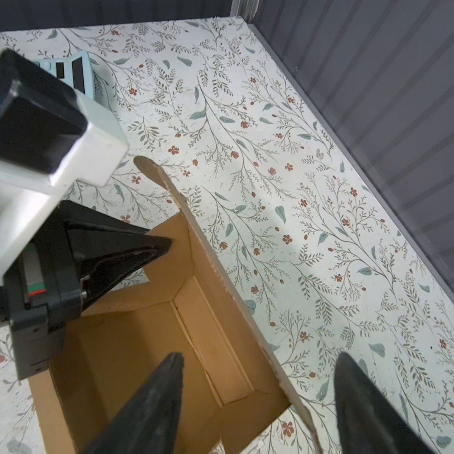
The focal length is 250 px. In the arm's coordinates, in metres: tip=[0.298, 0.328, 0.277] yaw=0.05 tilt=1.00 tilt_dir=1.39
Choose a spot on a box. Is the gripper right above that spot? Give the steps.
Box: pixel (183, 313)
Where the gripper would land: (190, 370)
Gap right in the image ≈ -0.019 m
Gap up in the image ≈ 0.057 m
Image right, in the arm's axes = (cos(yaw), sin(yaw)) = (cos(0.05), sin(0.05)) = (0.999, 0.050)
Image up, in the arm's axes = (-sin(yaw), cos(yaw)) = (-0.050, 0.999)
Move = gap right × image right + gap up × image up = -0.019 × (0.999, 0.050) + 0.057 × (-0.050, 0.999) = (-0.022, 0.056) m
Goal = tip + move = (0.298, 0.328) + (-0.022, 0.056) = (0.276, 0.384) m
Length of the move = √((-0.022)² + 0.056²) = 0.060 m
Lined up (within 0.02 m)? 0.060 ≥ 0.02, so no
